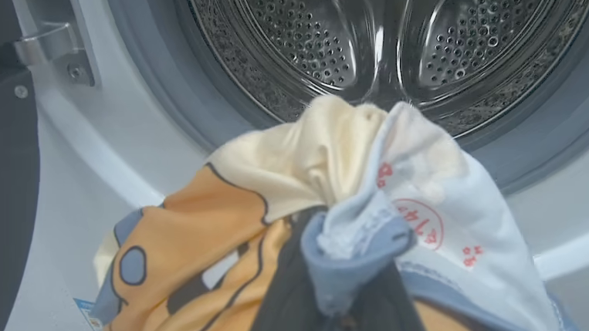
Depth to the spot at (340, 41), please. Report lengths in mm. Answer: 565
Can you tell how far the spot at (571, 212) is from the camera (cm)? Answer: 25.0
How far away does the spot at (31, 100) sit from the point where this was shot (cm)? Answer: 26.1
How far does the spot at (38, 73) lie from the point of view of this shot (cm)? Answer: 27.8
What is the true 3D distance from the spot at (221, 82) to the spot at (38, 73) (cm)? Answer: 12.1
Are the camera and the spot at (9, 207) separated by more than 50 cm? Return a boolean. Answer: false
